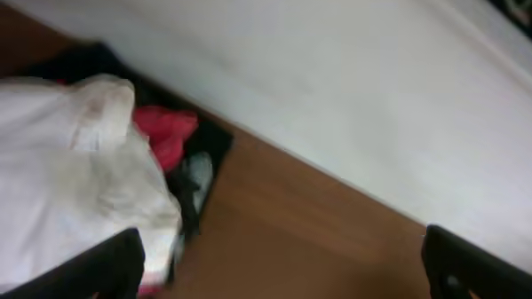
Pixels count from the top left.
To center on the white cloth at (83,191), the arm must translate left.
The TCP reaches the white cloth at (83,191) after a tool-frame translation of 0.194 m to the left, 0.093 m down and 0.154 m forward.
